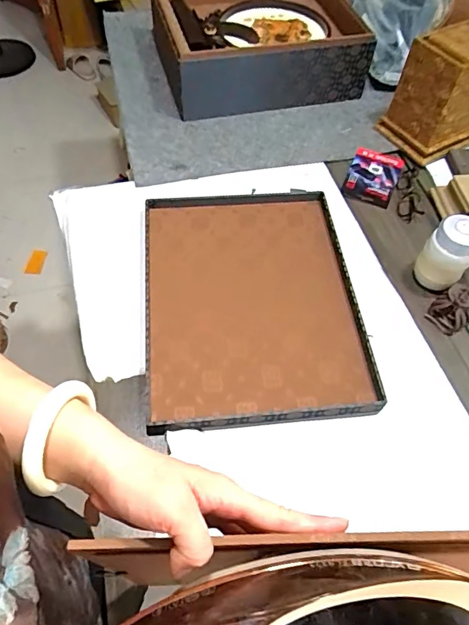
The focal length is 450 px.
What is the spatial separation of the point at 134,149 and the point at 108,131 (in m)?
1.400

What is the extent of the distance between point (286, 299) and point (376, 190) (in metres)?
0.374

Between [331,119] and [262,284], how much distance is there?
54.7cm

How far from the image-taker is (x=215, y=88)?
1.000m

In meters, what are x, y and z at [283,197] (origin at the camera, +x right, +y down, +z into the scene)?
(0.097, -0.230, 0.906)

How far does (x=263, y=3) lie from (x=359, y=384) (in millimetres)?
1053

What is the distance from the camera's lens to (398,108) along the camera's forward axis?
102.0cm

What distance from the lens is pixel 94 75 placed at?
2.447 m

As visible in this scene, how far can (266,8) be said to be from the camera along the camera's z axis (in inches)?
47.23

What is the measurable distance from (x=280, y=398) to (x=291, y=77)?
74.0 centimetres

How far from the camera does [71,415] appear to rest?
31.0 cm

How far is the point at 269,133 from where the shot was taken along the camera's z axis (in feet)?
3.366

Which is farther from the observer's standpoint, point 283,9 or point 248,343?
point 283,9

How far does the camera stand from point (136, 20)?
124.2 centimetres

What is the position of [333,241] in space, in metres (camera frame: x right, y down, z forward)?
(0.186, -0.134, 0.851)

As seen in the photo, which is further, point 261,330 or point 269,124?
point 269,124

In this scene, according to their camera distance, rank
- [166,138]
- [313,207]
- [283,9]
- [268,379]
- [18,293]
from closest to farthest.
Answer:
[268,379], [313,207], [166,138], [283,9], [18,293]

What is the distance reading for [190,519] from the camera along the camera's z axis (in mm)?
262

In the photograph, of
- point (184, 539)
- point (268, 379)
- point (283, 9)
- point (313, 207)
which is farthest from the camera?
point (283, 9)

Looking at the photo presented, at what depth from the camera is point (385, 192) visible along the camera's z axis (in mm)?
961

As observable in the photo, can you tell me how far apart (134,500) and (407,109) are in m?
1.024

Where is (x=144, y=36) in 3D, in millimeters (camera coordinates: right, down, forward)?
(-241, -738, 1209)

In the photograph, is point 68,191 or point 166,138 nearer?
point 68,191
